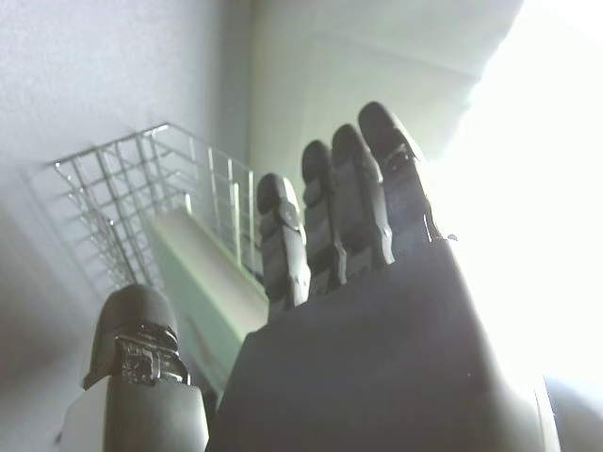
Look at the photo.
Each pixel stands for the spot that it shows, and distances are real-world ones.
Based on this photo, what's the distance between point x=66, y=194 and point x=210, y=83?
18.6 centimeters
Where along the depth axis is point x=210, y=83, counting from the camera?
34.5 centimeters
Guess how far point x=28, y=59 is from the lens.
21.1 centimeters
